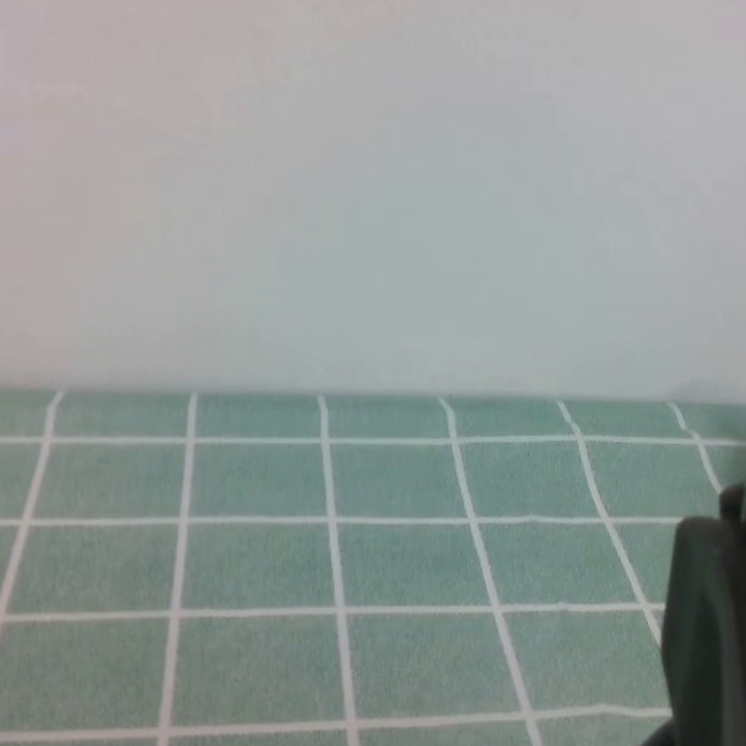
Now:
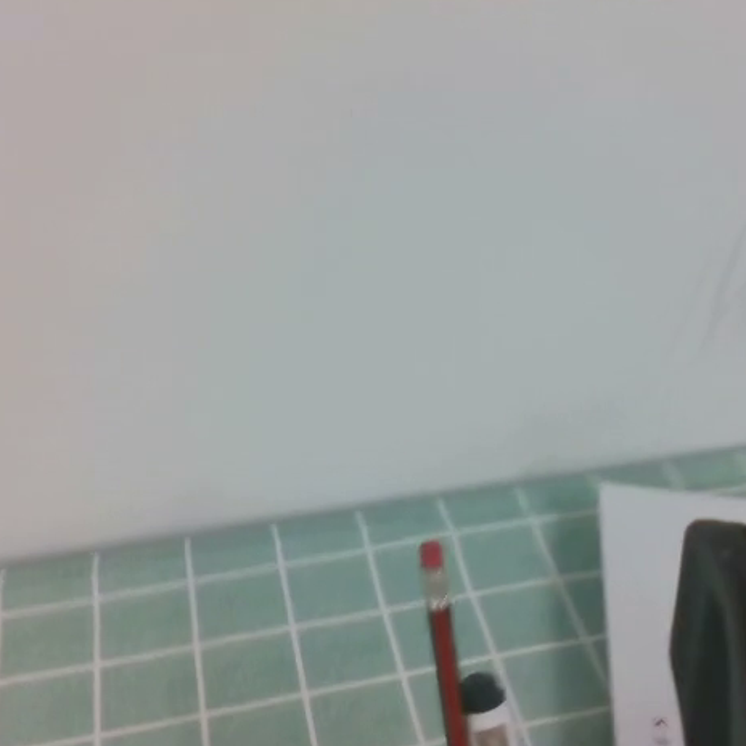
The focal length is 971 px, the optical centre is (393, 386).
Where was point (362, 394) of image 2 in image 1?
[483, 200]
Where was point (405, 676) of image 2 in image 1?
[501, 611]
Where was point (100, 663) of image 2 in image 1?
[31, 520]
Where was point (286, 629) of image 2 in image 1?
[323, 521]
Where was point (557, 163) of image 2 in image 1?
out of view
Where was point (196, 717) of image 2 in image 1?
[164, 616]
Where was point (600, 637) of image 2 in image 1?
out of view
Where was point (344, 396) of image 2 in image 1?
[457, 198]
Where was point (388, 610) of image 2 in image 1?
[477, 519]
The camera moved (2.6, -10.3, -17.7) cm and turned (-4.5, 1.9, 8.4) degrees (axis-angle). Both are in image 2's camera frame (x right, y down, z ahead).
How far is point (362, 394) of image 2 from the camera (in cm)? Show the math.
Same point in image 1: (483, 200)
Lens distortion: small
Corrected for the turn = (483, 200) rotated by (4.5, -1.9, -8.4) degrees = (418, 111)
Shift in y = 111 - 394 = -283 px
Pixels from centre = 111 - 386 = -275 px
Depth = (focal length · move down - pixels from centre · move ahead) / shift = (971 · (-10.3) - (-275) · (-17.7)) / (-283) = (-10001.3 - 4867.5) / (-283) = -14868.8 / (-283) = 52.5 cm
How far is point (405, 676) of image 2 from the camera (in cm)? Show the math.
Same point in image 1: (501, 611)
Lens distortion: small
Corrected for the turn = (501, 611) rotated by (4.5, -1.9, -8.4) degrees = (493, 516)
Shift in y = 516 - 676 = -160 px
Pixels from centre = 516 - 386 = 130 px
Depth = (focal length · move down - pixels from centre · move ahead) / shift = (971 · (-10.3) - 130 · (-17.7)) / (-160) = (-10001.3 - (-2301)) / (-160) = -7700.3 / (-160) = 48.1 cm
